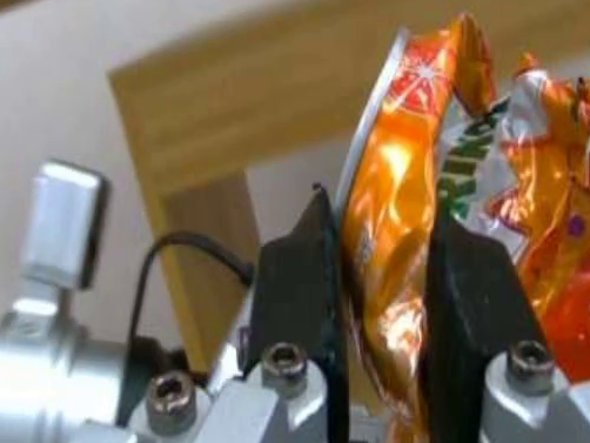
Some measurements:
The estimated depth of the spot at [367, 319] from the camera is twelve centimetres.
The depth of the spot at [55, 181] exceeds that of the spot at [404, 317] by thirteen centimetres.
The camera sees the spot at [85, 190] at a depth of twenty-five centimetres.
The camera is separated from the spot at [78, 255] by twenty-five centimetres.
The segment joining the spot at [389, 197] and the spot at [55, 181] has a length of eighteen centimetres.
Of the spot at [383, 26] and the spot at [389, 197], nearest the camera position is the spot at [389, 197].
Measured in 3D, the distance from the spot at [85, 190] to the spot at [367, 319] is seventeen centimetres.
